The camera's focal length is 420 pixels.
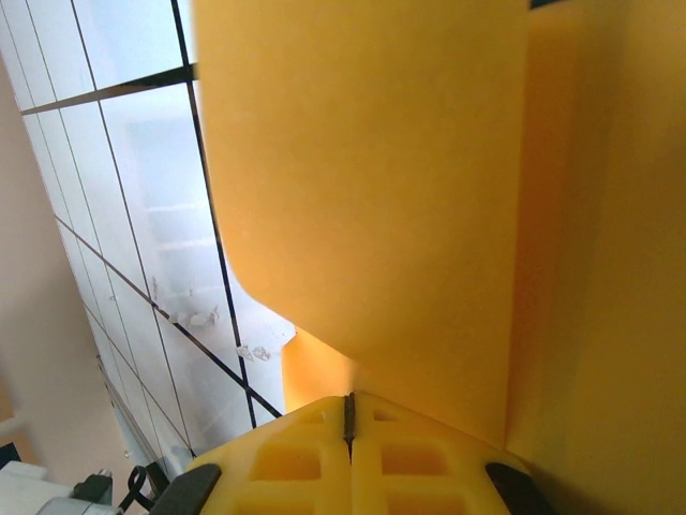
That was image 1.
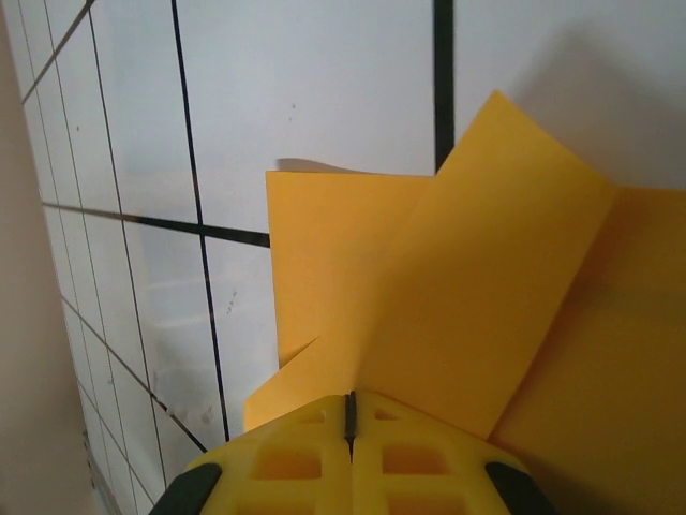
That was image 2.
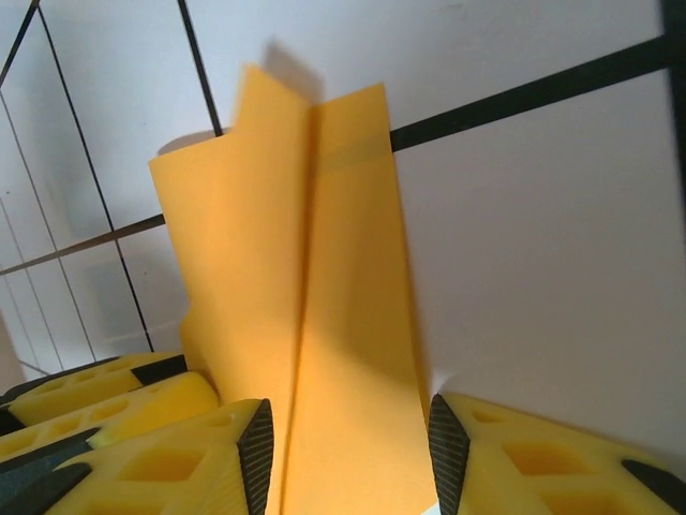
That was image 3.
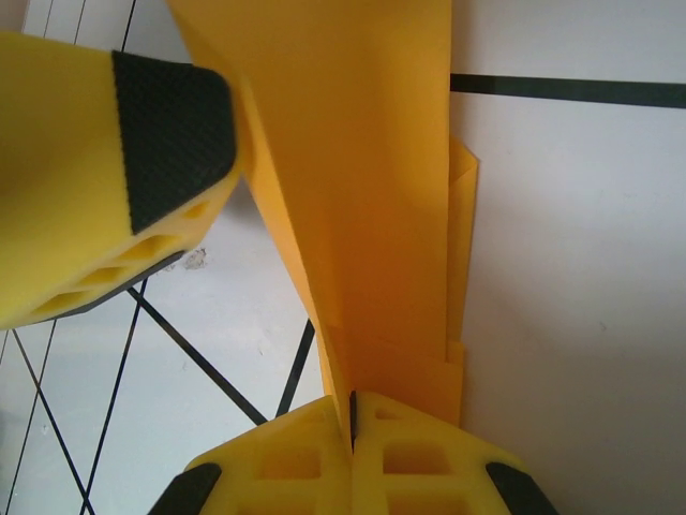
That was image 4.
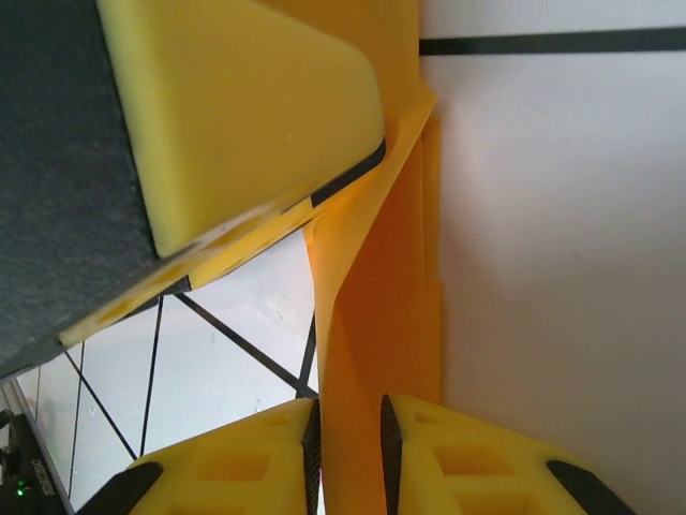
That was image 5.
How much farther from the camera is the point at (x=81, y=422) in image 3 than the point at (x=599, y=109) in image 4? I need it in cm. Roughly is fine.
5 centimeters

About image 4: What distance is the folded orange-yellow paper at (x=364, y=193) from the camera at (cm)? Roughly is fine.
9 centimeters

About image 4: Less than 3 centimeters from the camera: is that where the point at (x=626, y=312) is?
nope

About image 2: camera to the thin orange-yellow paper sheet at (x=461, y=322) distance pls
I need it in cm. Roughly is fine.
7 centimeters

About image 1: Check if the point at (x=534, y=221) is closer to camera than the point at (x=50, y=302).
yep

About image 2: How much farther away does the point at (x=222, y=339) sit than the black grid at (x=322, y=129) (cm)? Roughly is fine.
6 centimeters

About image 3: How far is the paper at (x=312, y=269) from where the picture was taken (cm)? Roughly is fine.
11 centimeters

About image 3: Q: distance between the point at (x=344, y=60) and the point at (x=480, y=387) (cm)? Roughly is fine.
7 centimeters

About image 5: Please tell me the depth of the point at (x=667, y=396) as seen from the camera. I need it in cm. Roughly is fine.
7 centimeters

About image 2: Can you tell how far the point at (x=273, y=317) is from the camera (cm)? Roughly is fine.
12 centimeters

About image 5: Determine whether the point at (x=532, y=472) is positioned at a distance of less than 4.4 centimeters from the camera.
nope

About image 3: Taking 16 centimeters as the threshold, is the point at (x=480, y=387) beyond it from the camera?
nope

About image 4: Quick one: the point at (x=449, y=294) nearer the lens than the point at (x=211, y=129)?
nope

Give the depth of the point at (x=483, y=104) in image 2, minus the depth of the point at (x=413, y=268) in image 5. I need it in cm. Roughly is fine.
-4 centimeters

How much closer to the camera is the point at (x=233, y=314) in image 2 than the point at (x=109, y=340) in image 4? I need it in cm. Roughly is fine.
6 centimeters

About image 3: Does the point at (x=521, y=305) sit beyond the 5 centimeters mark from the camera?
yep

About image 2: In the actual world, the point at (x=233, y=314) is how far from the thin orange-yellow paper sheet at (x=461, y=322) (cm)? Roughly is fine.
9 centimeters

